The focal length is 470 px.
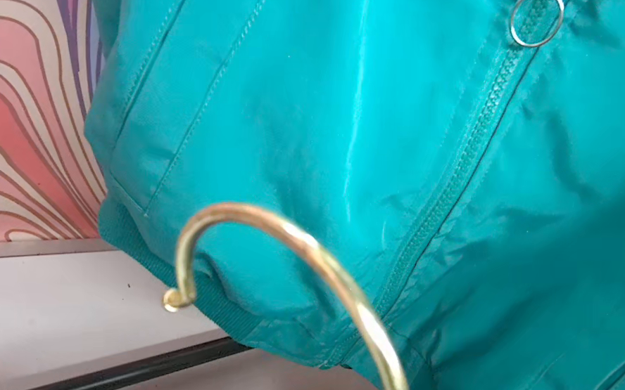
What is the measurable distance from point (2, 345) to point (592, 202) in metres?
0.470

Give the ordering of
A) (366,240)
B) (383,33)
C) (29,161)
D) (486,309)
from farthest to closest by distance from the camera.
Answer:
1. (29,161)
2. (486,309)
3. (366,240)
4. (383,33)

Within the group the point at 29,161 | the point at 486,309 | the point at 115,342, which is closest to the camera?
the point at 486,309

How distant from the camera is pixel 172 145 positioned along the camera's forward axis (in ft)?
0.636

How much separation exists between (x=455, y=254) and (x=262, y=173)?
11.7cm

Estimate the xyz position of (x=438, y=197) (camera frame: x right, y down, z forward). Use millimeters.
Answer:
(62, 3, 233)

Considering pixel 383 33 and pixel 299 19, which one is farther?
pixel 383 33

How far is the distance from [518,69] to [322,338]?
168mm

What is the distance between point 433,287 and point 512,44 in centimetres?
12.5

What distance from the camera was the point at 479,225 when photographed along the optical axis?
0.243 meters

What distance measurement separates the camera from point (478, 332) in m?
0.254

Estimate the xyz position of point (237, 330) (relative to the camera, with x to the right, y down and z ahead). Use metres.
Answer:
(-0.045, 0.078, 0.281)

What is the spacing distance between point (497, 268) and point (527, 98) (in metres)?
0.086

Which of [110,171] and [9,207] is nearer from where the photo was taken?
[110,171]

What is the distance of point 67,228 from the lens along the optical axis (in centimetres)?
54.4

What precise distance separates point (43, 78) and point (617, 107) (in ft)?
1.468

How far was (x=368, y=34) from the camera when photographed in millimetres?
199

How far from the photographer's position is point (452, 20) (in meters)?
0.211

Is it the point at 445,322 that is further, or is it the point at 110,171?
the point at 445,322

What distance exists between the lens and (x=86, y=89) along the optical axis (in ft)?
1.555

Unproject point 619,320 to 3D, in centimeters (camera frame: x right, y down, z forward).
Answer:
(13.3, 5.1, 19.3)

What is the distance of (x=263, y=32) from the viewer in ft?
0.601

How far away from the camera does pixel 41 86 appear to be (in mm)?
454
